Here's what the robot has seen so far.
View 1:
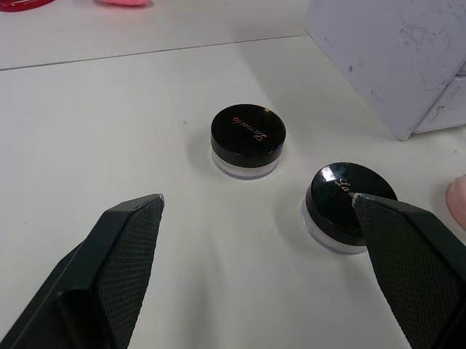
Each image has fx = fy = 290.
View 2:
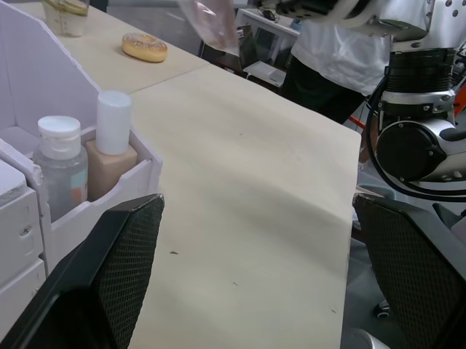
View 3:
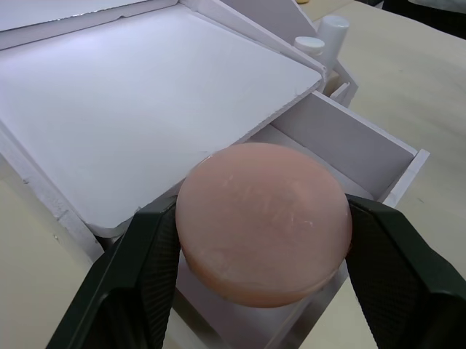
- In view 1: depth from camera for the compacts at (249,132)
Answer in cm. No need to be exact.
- Around 20 centimetres.
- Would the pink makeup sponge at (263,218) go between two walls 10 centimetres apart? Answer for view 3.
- yes
